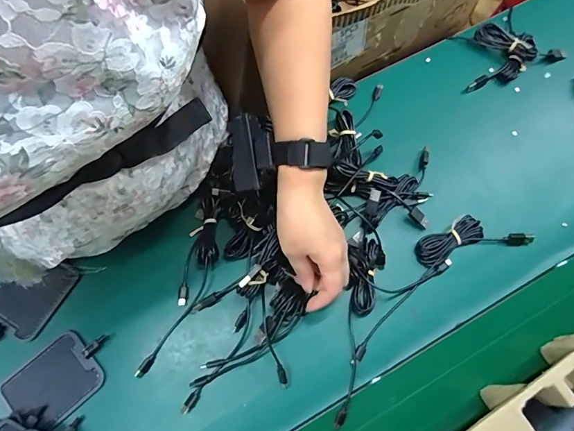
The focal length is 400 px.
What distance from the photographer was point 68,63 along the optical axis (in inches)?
7.45

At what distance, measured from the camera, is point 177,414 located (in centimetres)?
44.6

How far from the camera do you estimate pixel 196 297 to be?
1.602ft

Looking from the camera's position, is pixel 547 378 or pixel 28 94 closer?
pixel 28 94

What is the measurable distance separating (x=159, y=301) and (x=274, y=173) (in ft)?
0.769

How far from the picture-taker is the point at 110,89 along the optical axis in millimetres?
213

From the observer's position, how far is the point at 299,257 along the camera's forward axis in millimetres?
386

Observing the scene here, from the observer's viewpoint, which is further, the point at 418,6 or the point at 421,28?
the point at 421,28

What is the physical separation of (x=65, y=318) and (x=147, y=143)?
0.860 feet

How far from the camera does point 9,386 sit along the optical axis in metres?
0.453

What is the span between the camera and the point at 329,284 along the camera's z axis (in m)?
0.389

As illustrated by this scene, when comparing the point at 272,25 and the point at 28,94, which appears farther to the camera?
the point at 272,25

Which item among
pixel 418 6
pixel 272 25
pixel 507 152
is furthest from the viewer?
pixel 507 152

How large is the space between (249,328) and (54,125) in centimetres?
31.9

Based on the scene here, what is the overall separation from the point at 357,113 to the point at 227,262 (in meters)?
0.274

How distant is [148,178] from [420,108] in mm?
396

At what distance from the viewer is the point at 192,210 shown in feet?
1.686

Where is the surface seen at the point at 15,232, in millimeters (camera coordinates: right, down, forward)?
(-233, 14, 349)

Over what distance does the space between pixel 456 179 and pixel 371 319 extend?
21.9cm

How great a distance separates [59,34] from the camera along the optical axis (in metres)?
0.178

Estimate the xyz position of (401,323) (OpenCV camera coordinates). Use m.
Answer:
(0.136, 0.128, 0.469)

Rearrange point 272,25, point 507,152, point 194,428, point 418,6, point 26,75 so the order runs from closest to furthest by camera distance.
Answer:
point 26,75, point 272,25, point 194,428, point 418,6, point 507,152

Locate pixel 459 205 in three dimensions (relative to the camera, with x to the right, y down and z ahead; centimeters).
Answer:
(22.2, -1.3, 51.0)
